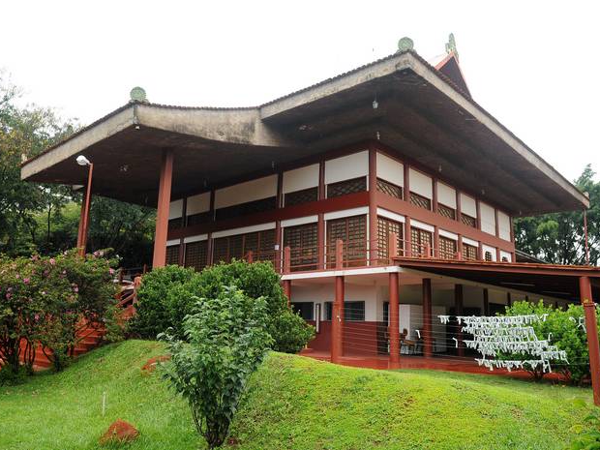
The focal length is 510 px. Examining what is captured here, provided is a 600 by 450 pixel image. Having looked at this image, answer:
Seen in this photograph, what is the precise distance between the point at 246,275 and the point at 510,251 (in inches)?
731

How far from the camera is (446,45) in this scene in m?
20.2

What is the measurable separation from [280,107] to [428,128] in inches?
191

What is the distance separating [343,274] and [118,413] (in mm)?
8044

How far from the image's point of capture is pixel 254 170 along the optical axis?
20321 millimetres

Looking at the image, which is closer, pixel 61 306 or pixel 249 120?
pixel 61 306

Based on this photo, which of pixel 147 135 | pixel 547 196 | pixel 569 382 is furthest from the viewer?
pixel 547 196

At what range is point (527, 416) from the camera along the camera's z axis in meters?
6.41

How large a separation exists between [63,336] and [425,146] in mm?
12734

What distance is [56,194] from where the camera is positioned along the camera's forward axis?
87.8 feet

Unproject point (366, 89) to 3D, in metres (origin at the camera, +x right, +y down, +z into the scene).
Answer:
(1.82, -3.71, 14.08)

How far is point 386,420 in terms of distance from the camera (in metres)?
6.29

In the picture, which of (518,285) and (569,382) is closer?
(569,382)

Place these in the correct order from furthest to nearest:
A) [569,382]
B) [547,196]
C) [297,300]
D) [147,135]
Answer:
1. [547,196]
2. [297,300]
3. [147,135]
4. [569,382]

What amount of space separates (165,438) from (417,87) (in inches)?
430

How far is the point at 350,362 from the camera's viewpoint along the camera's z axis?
12.7 m

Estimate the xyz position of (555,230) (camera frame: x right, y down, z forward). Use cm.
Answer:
(1746, 40, 3536)

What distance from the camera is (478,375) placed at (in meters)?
11.4

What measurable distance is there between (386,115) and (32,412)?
12.0 m

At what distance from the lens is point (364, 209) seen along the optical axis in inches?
653

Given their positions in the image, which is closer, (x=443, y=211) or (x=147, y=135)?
(x=147, y=135)

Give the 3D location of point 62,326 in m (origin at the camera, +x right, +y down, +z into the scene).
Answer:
(-5.48, 2.34, 11.76)

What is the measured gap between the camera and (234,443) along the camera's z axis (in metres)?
6.33
